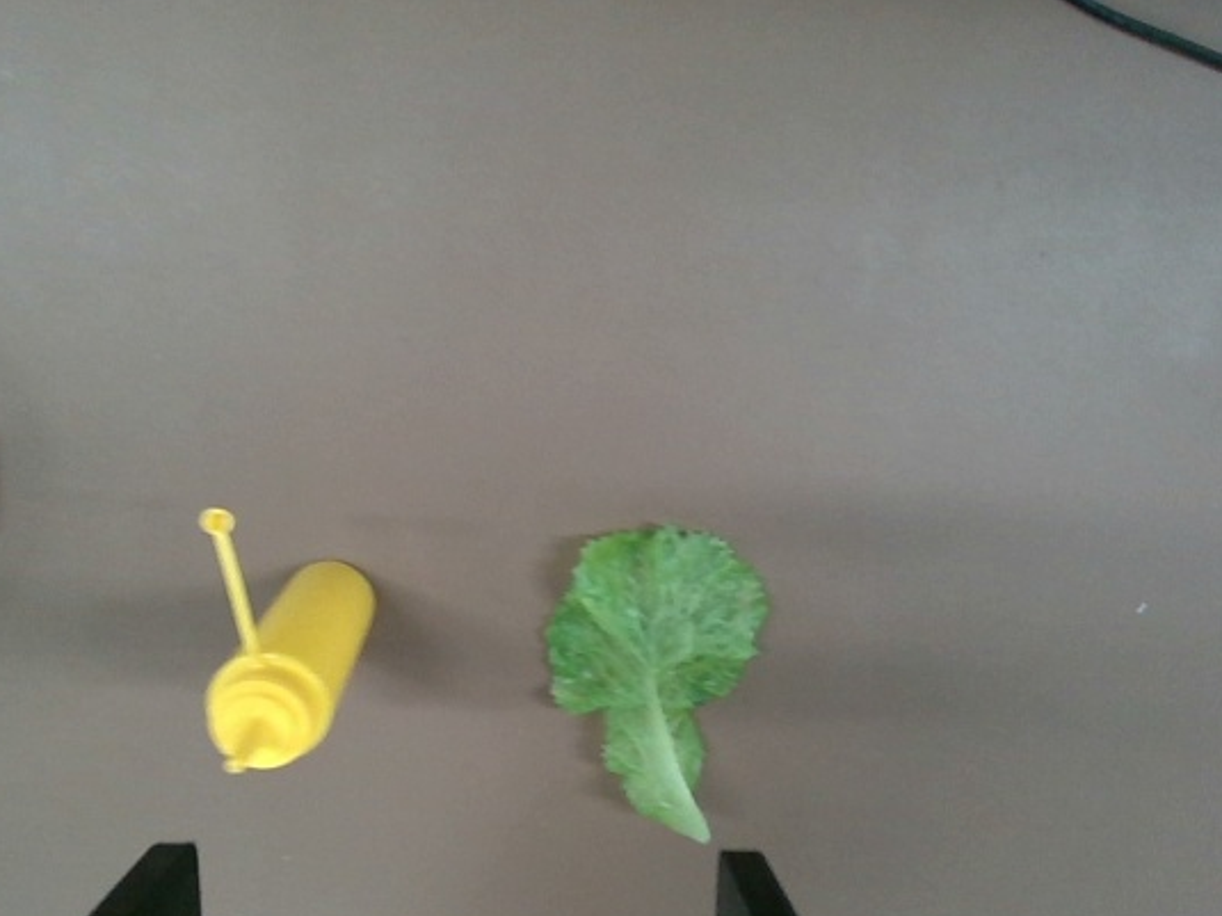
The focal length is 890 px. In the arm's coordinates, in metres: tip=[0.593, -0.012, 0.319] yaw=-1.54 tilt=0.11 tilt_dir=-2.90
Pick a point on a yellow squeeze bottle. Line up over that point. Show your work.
Yellow squeeze bottle: pixel (272, 697)
Spot straight below the gripper: (485, 531)
Offset right in the image ~ -0.079 m
Offset up in the image ~ -0.034 m
Image right, in the arm's axes = (cos(yaw), sin(yaw)) = (cos(-1.54), sin(-1.54)) = (0.031, -1.000)
Image up, in the arm's axes = (-sin(yaw), cos(yaw)) = (1.000, 0.031)
Move = offset right * image right + offset up * image up = -0.079 * (0.031, -1.000) + (-0.034) * (1.000, 0.031) = (-0.036, 0.078) m
Goal = tip + move = (0.593, -0.012) + (-0.036, 0.078) = (0.557, 0.066) m
Length of the move = sqrt((-0.036)**2 + 0.078**2) = 0.086 m
Lined up already (within 0.02 m)? 0.086 >= 0.02, so no
